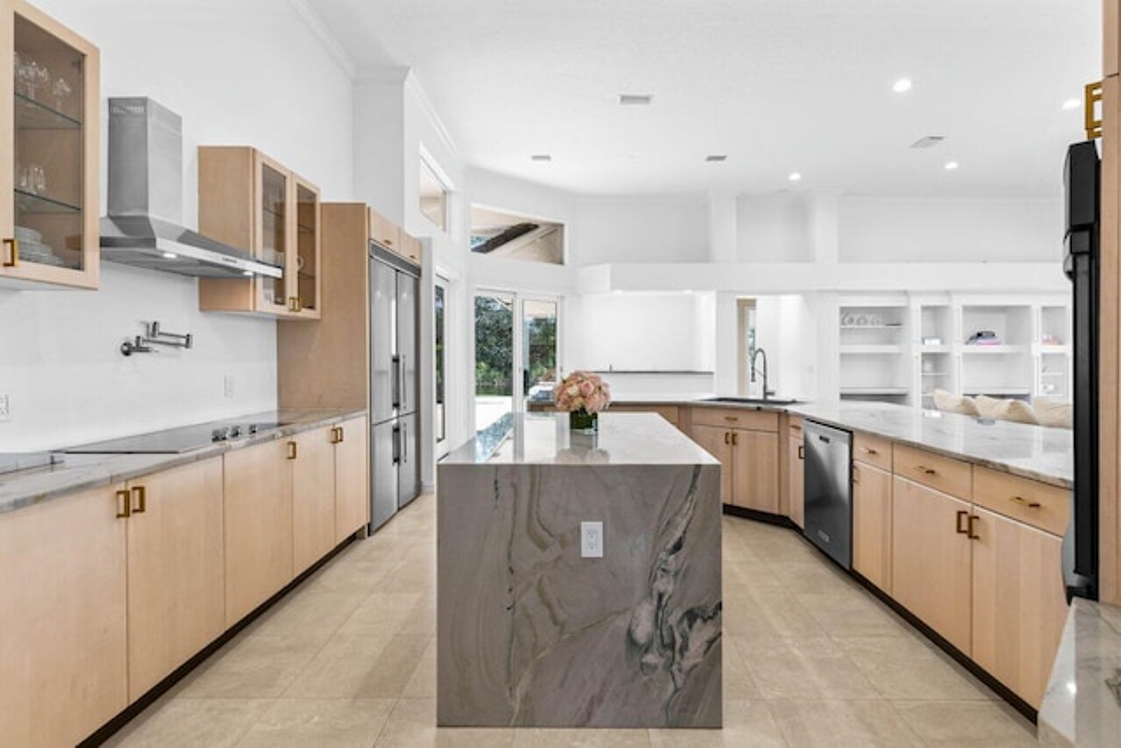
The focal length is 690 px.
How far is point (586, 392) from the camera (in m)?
2.951
